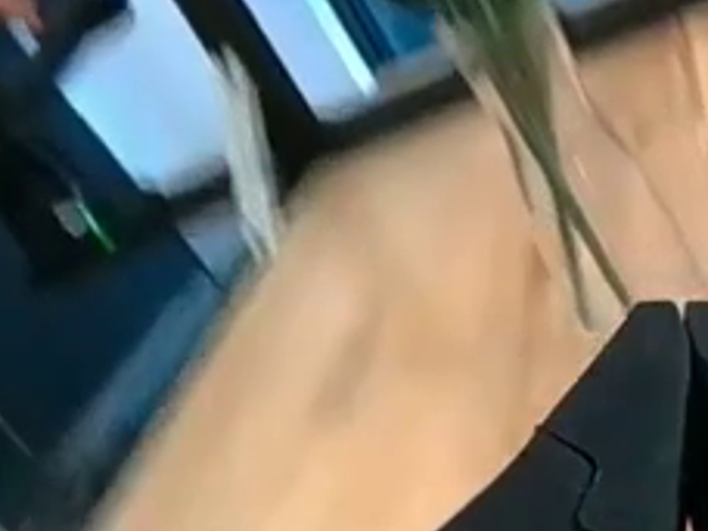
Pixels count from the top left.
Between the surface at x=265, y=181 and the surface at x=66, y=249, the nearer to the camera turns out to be the surface at x=265, y=181.
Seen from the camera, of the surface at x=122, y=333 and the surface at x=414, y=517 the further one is the surface at x=122, y=333.
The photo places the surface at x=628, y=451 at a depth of 7.0 cm.
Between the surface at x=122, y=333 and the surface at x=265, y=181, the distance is 239.0 cm.
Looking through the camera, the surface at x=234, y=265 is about 73.5 cm away.
